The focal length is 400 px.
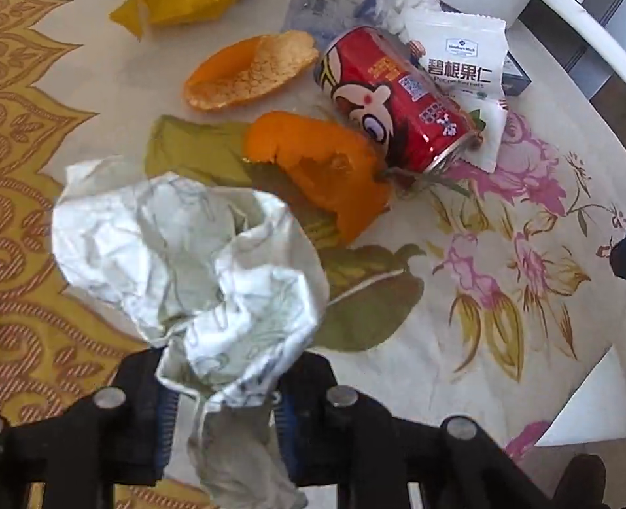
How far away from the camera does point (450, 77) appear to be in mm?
226

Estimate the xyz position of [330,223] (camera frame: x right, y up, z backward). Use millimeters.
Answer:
(8, 14, -189)

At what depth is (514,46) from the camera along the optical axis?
0.411m

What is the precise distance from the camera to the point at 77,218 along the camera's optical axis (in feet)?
0.251

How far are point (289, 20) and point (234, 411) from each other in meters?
0.232

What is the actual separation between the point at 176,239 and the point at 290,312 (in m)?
0.028

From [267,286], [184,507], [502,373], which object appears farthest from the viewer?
[502,373]

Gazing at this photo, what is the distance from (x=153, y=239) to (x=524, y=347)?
8.28 inches

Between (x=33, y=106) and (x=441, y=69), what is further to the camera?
(x=441, y=69)

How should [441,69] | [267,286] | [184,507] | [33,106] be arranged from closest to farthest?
[267,286], [184,507], [33,106], [441,69]

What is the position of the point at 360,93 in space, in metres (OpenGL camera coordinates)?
(0.026, 0.077, -0.186)

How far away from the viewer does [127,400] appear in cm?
7.3

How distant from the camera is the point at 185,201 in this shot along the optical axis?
0.265 feet

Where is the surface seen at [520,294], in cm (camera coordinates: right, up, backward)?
(12.8, -2.6, -22.1)

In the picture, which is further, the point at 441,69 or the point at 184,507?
the point at 441,69

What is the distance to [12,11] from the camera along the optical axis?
172mm

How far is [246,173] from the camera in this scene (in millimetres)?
183

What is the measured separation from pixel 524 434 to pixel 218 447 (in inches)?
7.06

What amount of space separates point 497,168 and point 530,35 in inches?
15.23

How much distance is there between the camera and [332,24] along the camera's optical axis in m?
0.223

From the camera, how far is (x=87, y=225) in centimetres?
7.6

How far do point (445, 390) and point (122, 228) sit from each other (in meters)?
0.159

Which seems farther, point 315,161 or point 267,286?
point 315,161
